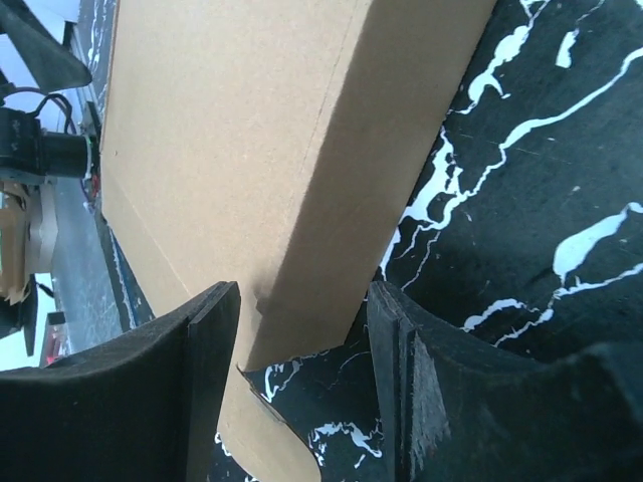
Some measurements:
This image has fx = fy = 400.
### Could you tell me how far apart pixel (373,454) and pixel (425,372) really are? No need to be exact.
14 centimeters

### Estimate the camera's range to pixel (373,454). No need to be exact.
19 centimeters

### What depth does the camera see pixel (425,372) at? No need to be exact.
8 centimeters

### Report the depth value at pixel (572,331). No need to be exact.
13 centimeters

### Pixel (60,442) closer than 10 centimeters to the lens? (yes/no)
yes

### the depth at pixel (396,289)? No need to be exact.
14 centimeters

